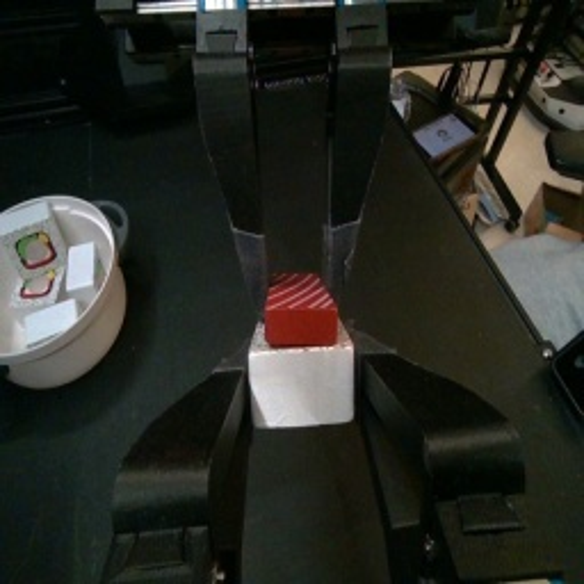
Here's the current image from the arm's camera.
Does the surface at column 1, row 430 sit beyond the 52 cm mark from the camera?
Options: Yes | No
No
Find the depth of the surface at column 78, row 436.
Options: 27.6 cm | 18.8 cm | 12.8 cm
27.6 cm
Find the depth of the surface at column 21, row 311.
Options: 2.9 cm | 6.3 cm | 29.8 cm | 13.7 cm
29.8 cm
